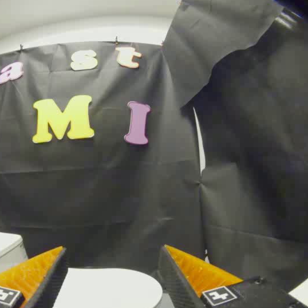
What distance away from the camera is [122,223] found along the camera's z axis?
108.3 cm

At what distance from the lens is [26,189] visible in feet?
3.027

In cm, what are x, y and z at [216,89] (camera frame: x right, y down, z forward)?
(34.5, -39.8, 89.3)

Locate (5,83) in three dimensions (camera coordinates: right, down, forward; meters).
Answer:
(-1.058, -0.685, 0.956)

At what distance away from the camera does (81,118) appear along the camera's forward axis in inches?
42.32

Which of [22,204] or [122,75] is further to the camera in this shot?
[122,75]

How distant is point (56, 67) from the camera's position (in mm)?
1098

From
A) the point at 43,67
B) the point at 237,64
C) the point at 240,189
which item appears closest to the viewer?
the point at 237,64

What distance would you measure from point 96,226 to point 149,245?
390 millimetres

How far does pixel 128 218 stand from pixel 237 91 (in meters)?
1.041

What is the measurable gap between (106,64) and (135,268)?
1.703m

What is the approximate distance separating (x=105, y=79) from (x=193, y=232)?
132.2cm

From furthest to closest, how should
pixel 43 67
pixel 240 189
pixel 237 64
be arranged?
pixel 43 67, pixel 240 189, pixel 237 64

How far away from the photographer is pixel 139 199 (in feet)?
3.726

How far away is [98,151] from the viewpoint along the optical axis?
1093 millimetres

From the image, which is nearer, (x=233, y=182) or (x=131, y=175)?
(x=233, y=182)

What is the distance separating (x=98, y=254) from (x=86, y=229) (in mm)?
230

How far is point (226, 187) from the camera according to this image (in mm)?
975

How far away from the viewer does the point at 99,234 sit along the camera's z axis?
1.027 meters

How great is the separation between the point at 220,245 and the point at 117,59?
5.306ft

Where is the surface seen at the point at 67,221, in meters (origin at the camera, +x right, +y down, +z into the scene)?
(-0.523, 0.473, 0.977)

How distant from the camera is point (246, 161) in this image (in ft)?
2.640

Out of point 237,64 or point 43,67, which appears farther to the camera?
point 43,67
